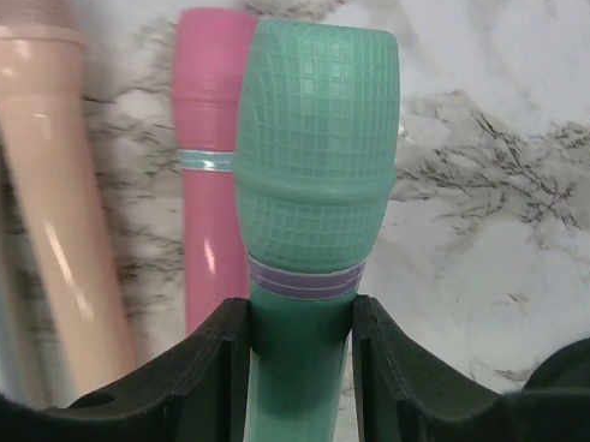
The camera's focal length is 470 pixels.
<question>From the jaws, how far left or right is the beige microphone at x=19, y=37? (in cm) Number only. Count left as positive.</question>
<answer>+11.6</answer>
<question>Is the pink microphone at x=214, y=37 on the gripper's right or left side?</question>
<answer>left</answer>
<question>Along the gripper's pointing direction, how far is the fingertip plane from the beige microphone at x=19, y=37? (in cm) Number only.</question>
<answer>10.6</answer>
<question>Approach-axis distance from fingertips to the pink microphone at x=214, y=37, please. (in cm) Number only.</question>
<answer>11.7</answer>
